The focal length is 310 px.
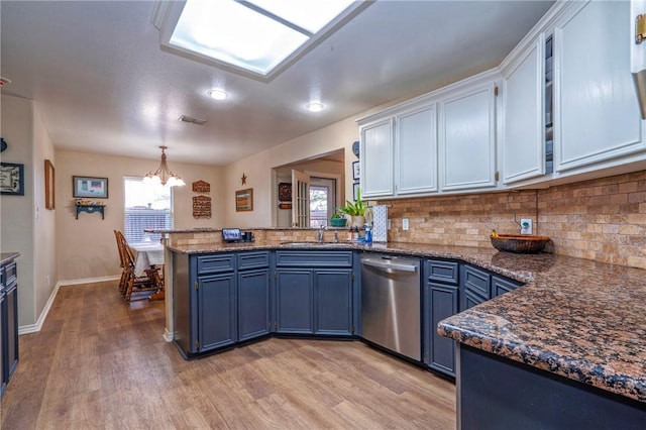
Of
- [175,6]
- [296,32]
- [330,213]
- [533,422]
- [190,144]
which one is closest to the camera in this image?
[533,422]

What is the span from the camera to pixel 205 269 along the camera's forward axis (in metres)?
2.53

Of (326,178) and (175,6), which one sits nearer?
(175,6)

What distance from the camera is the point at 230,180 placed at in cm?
686

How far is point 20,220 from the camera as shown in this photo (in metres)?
3.12

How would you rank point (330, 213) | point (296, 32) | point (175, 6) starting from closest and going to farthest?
point (175, 6)
point (296, 32)
point (330, 213)

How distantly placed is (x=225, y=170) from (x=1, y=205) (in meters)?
4.27

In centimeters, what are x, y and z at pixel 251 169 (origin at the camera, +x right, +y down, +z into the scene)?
(-137, -88, 600)

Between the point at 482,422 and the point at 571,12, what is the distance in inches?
70.4

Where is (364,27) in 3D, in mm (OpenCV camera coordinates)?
(269, -1205, 2006)

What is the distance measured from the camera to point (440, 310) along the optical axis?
2.19 metres

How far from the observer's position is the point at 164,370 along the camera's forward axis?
234cm

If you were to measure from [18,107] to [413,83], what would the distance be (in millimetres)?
3887

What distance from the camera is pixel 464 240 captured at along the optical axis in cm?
272

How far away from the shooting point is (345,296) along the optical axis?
284cm

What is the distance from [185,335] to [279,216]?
3.04m

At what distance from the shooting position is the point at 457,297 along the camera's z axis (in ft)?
6.88

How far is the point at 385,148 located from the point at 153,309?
3.44 m

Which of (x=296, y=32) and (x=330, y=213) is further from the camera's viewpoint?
(x=330, y=213)

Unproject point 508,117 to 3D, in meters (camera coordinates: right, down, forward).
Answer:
(1.24, -0.65, 2.10)

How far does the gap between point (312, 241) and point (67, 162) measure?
193 inches

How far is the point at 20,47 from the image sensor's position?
2209 mm

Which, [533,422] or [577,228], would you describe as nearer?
[533,422]
